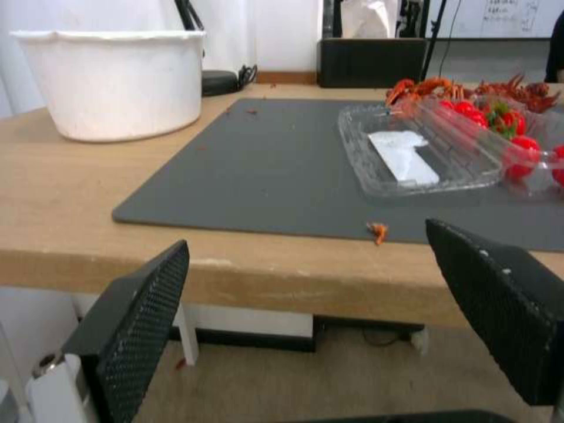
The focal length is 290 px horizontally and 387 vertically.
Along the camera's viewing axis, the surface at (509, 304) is 0.077 metres out.
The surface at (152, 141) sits 0.345 metres from the camera.
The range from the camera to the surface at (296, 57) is 0.700 metres.
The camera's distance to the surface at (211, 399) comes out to 0.990 metres.
